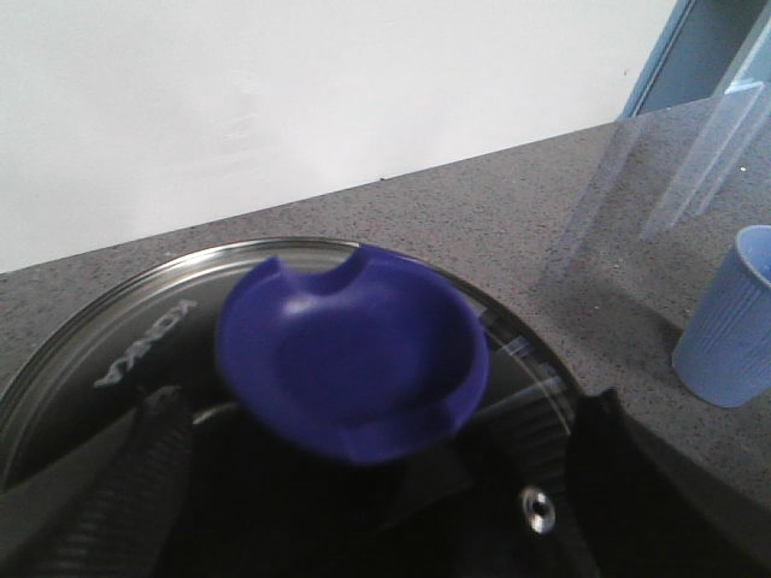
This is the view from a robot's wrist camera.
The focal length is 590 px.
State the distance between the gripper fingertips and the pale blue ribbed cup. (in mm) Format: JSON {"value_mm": 337}
